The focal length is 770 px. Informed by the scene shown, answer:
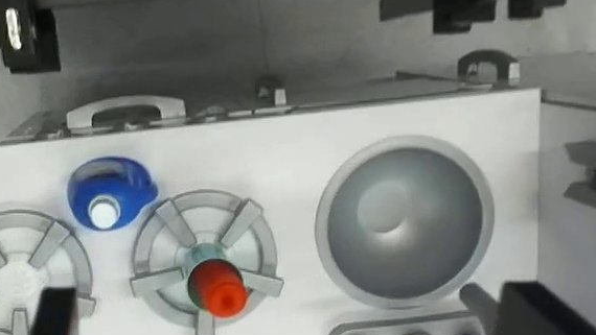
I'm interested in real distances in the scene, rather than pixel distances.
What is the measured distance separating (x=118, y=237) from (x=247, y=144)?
0.143 meters

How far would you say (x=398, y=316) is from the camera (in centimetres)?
74.5

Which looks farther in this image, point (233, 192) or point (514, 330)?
point (233, 192)

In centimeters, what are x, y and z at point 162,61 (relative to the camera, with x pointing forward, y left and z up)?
(110.5, 19.5, 15.4)

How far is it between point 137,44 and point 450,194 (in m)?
0.549

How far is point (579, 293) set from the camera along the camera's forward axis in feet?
2.315

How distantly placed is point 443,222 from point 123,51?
22.03 inches

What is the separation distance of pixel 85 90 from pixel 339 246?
529 millimetres

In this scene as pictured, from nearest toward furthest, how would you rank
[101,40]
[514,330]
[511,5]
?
[514,330]
[511,5]
[101,40]

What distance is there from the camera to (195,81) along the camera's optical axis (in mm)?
1113

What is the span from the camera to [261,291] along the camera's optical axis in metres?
0.705

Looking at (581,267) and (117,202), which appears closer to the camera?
(117,202)

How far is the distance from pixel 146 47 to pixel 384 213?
50.8cm

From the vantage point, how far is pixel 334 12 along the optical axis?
115.5 cm

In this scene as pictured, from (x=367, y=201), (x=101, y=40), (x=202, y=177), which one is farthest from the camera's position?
(x=101, y=40)

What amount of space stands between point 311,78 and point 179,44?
0.197 meters

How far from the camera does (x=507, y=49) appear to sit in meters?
1.201

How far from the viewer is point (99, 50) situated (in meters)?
1.087

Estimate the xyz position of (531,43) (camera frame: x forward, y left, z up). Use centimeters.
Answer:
(120.8, -32.6, 17.5)

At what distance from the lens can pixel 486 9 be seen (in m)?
0.481

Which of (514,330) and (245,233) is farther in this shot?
(245,233)

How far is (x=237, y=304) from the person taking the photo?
62.1 centimetres

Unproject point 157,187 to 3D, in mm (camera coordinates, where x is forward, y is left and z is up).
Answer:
(666, 123, -17)
